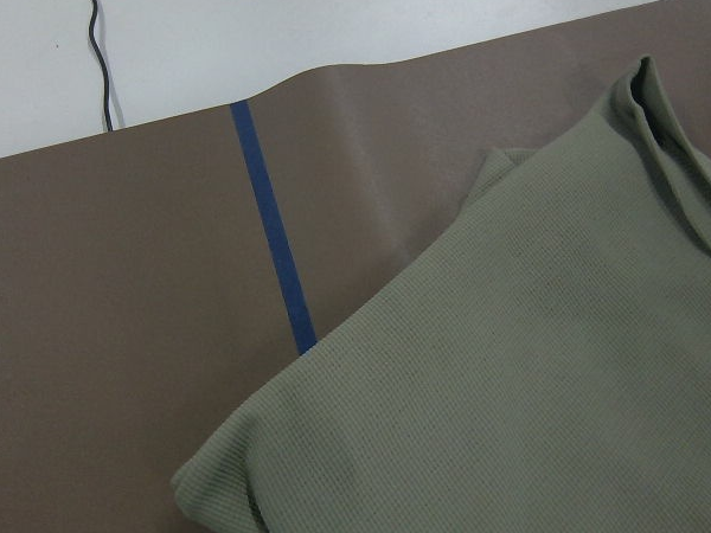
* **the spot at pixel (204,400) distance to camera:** 259 mm
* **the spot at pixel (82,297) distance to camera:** 277 mm
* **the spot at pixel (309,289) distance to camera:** 279 mm
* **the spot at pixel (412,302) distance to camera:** 269 mm
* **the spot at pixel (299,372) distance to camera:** 247 mm
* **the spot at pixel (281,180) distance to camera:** 303 mm
